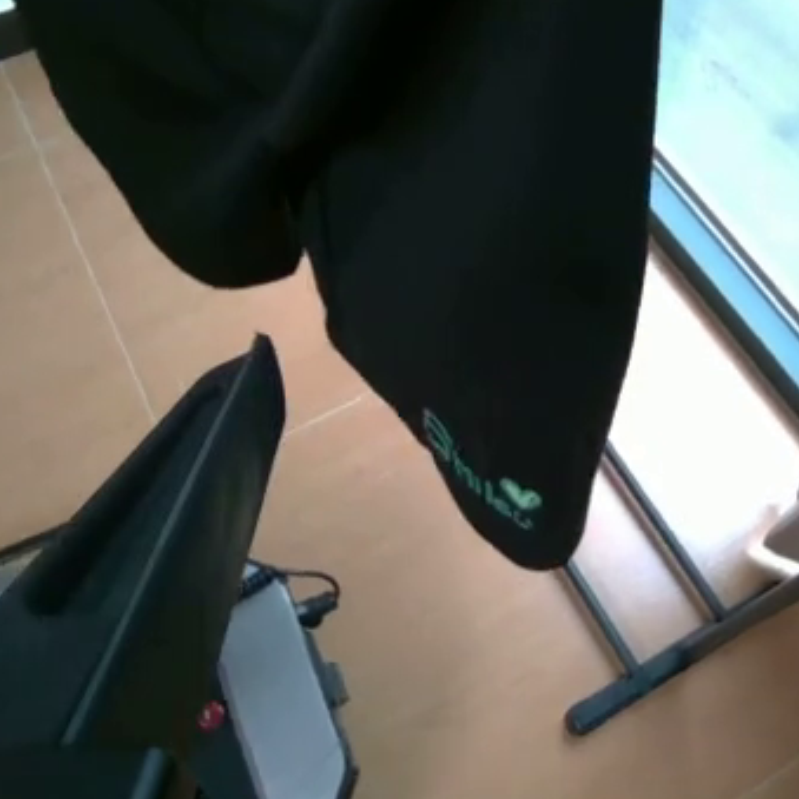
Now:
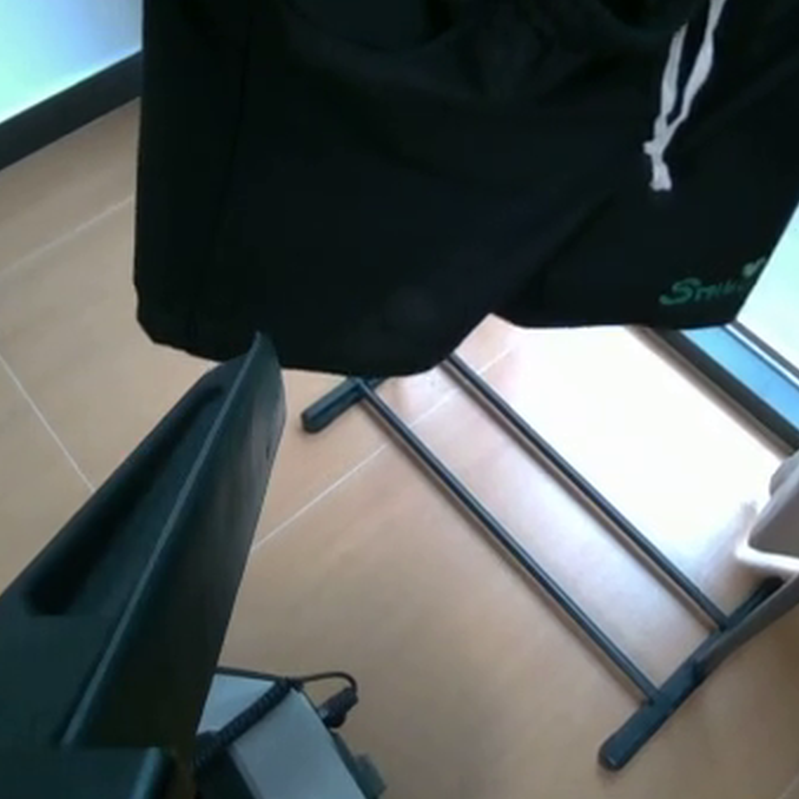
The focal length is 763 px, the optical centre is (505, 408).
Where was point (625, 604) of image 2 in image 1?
[625, 577]
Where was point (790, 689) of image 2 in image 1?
[774, 695]
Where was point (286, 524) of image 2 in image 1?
[306, 426]
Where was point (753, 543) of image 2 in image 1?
[767, 543]
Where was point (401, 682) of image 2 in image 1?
[387, 602]
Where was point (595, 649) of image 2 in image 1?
[585, 612]
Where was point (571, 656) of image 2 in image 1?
[560, 614]
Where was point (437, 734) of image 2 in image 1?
[411, 660]
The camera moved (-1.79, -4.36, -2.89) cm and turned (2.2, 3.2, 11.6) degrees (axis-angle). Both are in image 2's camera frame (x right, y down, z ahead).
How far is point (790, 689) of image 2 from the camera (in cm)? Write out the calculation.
In image 1: (774, 695)
Lens distortion: small
Corrected for the turn = (774, 695) rotated by (-2.2, -3.2, -11.6) degrees = (785, 667)
Shift in y = 667 − 689 = -22 px
Pixels from centre = 667 − 408 = 259 px
Depth = (focal length × move down − pixels from centre × move ahead) ÷ shift = (763 × (-4.36) − 259 × (-2.89)) ÷ (-22) = (-3326.68 − (-748.51)) ÷ (-22) = -2578.17 ÷ (-22) = 117.2 cm
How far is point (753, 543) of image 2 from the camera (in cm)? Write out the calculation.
In image 1: (767, 543)
Lens distortion: small
Corrected for the turn = (767, 543) rotated by (-2.2, -3.2, -11.6) degrees = (746, 520)
Shift in y = 520 − 543 = -23 px
Pixels from centre = 520 − 408 = 112 px
Depth = (focal length × move down − pixels from centre × move ahead) ÷ shift = (763 × (-4.36) − 112 × (-2.89)) ÷ (-23) = (-3326.68 − (-323.68)) ÷ (-23) = -3003 ÷ (-23) = 130.6 cm
